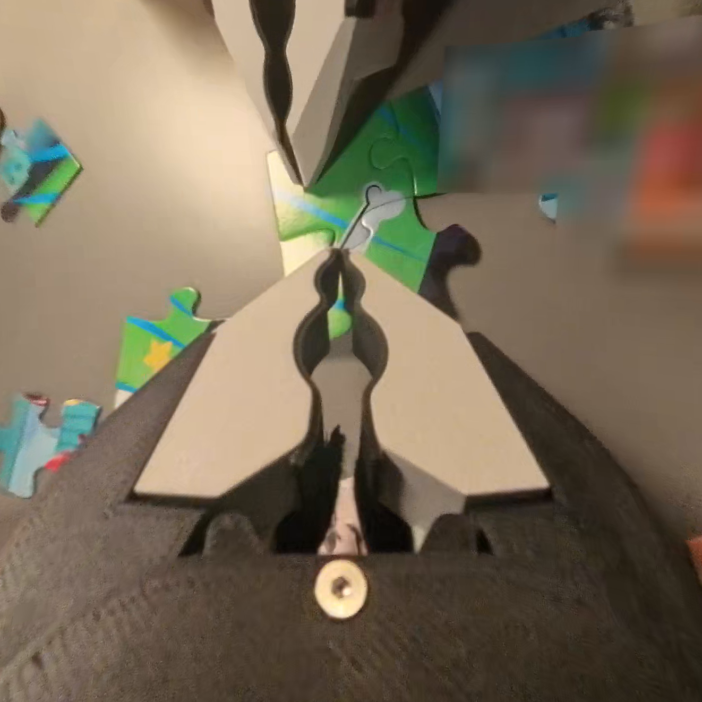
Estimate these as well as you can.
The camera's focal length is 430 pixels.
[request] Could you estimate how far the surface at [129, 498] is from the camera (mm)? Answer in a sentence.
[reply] The surface at [129, 498] lies at roughly 66 mm from the camera.
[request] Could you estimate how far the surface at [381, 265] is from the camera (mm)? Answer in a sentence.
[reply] The surface at [381, 265] lies at roughly 161 mm from the camera.
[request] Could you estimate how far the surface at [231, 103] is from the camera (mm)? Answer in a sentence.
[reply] The surface at [231, 103] lies at roughly 191 mm from the camera.
